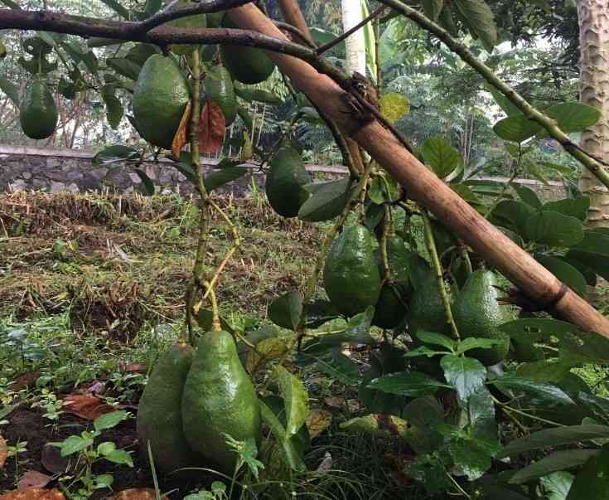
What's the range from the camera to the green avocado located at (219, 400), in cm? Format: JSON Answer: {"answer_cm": 104.0}
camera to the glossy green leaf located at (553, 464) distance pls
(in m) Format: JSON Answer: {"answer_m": 0.914}
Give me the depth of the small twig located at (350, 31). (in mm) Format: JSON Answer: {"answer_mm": 1021}
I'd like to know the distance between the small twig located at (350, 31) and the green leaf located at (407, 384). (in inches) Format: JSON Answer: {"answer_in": 16.7}
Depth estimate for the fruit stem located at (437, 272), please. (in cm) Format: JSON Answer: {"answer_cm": 114.4}
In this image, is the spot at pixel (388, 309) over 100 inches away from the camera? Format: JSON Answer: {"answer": false}
